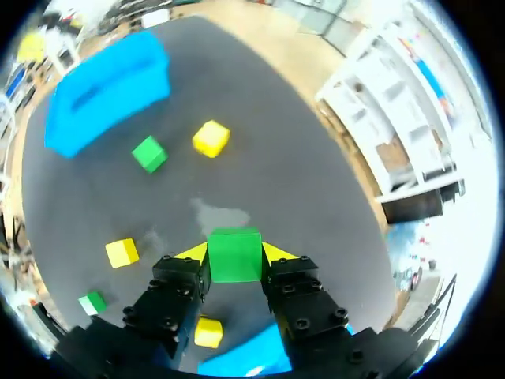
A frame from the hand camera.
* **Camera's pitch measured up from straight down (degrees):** 17
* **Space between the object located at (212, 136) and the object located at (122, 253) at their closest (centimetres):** 14.8
